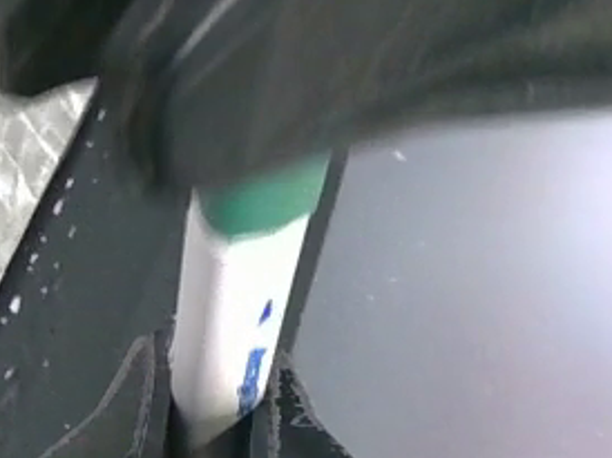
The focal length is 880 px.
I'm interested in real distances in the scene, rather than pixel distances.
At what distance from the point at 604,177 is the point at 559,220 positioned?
0.071 metres

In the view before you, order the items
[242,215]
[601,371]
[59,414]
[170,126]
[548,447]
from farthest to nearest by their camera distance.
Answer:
1. [601,371]
2. [548,447]
3. [59,414]
4. [242,215]
5. [170,126]

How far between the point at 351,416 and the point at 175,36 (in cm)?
34.2

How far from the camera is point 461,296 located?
1.472 ft

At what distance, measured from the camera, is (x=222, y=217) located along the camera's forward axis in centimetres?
8.3

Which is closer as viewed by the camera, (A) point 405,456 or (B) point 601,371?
(A) point 405,456

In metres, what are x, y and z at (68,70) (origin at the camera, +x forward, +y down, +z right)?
(0.065, -0.012, -0.018)

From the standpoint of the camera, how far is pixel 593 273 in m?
0.545

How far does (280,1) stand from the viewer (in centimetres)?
5.2

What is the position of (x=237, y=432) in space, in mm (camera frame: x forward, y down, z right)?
(113, 27, -9)

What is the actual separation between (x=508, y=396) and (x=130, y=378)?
36.9cm

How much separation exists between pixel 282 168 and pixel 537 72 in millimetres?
33

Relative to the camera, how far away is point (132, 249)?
31.8cm

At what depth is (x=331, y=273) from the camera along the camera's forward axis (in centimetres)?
38.7

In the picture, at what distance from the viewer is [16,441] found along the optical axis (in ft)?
0.903

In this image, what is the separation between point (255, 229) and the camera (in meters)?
0.084

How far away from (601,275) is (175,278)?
32.5cm

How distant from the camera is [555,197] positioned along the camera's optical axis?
0.529m

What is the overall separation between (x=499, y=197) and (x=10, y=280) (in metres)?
0.290

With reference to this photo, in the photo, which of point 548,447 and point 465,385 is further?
point 548,447

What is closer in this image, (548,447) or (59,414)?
(59,414)

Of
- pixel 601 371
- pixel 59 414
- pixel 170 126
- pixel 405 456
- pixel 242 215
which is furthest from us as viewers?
pixel 601 371

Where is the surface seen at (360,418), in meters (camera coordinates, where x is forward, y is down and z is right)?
(0.382, 0.083, 0.024)
